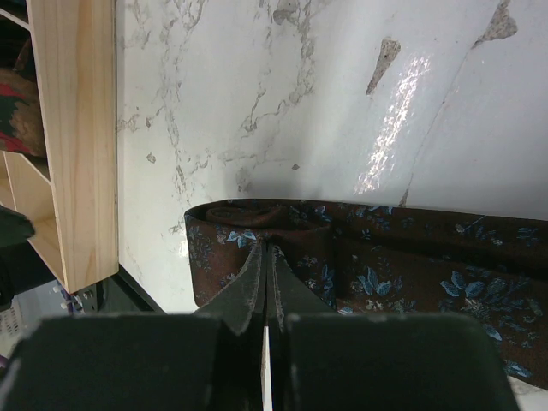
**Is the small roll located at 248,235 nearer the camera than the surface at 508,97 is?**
No

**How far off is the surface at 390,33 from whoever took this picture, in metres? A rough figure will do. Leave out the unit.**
0.12

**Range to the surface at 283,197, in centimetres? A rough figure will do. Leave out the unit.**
17

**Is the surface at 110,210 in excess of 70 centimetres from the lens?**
No

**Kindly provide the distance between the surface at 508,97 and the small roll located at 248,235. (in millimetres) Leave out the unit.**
106

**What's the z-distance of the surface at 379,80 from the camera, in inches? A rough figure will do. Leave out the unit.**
5

